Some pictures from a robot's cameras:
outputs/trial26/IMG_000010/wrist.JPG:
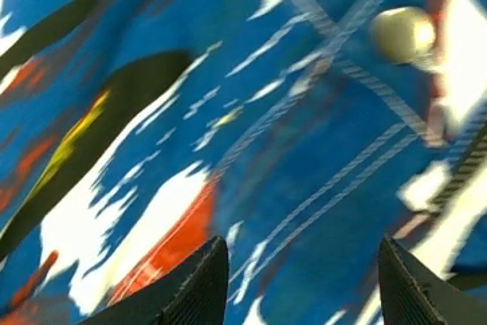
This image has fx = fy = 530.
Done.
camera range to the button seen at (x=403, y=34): 16.1 centimetres.
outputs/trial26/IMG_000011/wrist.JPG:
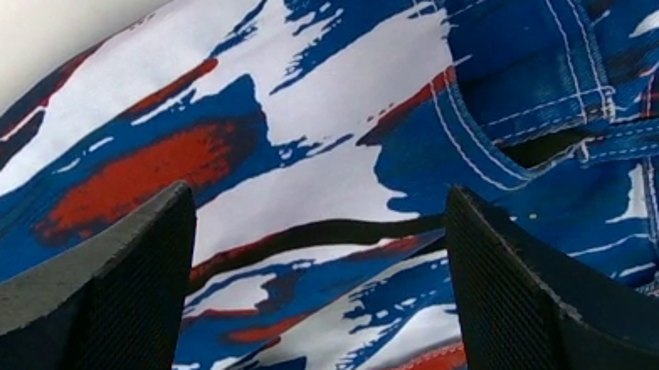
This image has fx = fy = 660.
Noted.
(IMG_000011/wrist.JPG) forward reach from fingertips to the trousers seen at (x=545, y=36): 6.7 centimetres.
